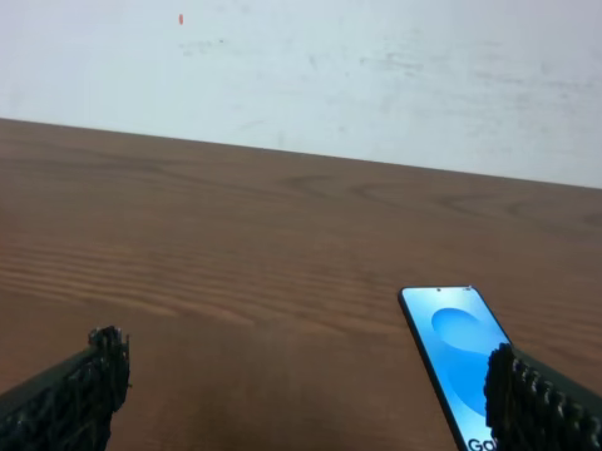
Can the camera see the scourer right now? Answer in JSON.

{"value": false}

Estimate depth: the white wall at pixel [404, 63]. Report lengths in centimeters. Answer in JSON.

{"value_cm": 54.2}

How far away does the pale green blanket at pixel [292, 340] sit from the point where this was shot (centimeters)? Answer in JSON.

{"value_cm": null}

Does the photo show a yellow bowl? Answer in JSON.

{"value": false}

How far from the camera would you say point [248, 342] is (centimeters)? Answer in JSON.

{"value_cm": 30.8}

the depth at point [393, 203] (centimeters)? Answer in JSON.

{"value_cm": 51.1}

